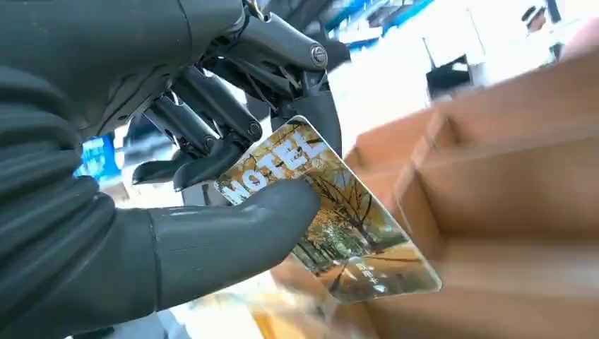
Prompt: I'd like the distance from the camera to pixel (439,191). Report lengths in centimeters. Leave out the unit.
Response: 18.3

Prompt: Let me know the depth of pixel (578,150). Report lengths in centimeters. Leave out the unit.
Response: 13.2

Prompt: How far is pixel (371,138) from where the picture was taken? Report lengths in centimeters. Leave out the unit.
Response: 28.1

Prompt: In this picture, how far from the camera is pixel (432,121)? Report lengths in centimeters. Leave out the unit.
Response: 22.4

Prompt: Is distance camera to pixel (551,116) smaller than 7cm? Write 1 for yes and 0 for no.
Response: 0

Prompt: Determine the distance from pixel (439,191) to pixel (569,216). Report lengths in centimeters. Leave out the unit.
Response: 6.1

